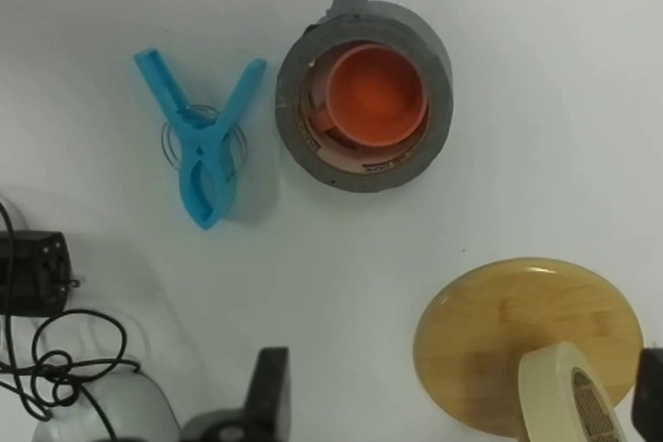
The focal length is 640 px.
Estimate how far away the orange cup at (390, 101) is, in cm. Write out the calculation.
Real span ≈ 6.0 cm
Edges: (328, 79), (425, 114)
Apparent span = √((425 − 328)² + (114 − 79)²) = 103 px
Distance from the camera = focal length × real span / apparent span = 640 × 6.0 / 103 = 37.3 cm
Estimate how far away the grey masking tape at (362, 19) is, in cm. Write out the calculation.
Real span ≈ 9.9 cm
Edges: (300, 39), (435, 156)
Apparent span = √((435 − 300)² + (156 − 39)²) = 179 px
Distance from the camera = focal length × real span / apparent span = 640 × 9.9 / 179 = 35.4 cm
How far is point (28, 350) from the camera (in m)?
0.573
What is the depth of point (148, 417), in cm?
55.6
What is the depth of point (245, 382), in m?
0.556
